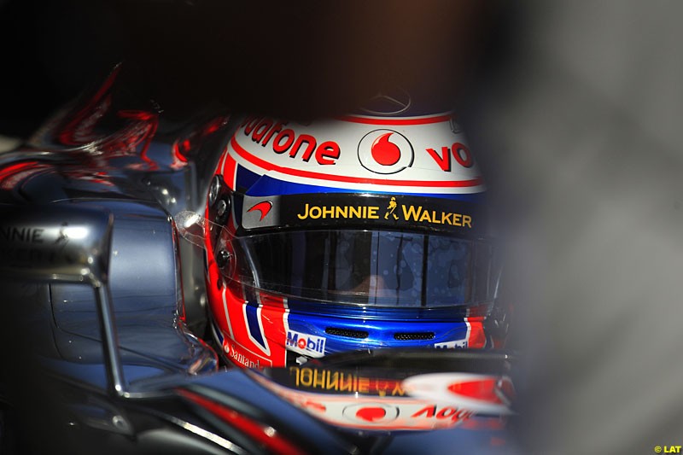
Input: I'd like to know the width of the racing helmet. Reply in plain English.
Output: 24.7 cm wide.
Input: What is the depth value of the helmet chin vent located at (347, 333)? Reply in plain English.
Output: The camera is 103.2 cm from the helmet chin vent located at (347, 333).
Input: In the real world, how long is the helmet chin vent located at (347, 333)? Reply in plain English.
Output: I'd say 3.7 cm.
